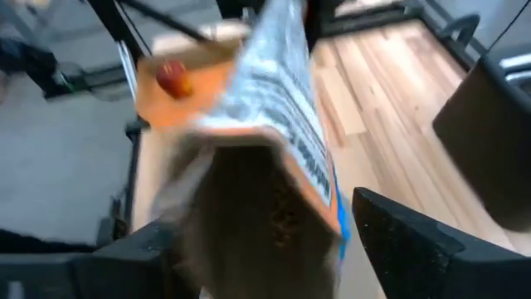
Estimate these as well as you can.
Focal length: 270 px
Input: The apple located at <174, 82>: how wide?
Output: about 68mm
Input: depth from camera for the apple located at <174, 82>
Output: about 594mm
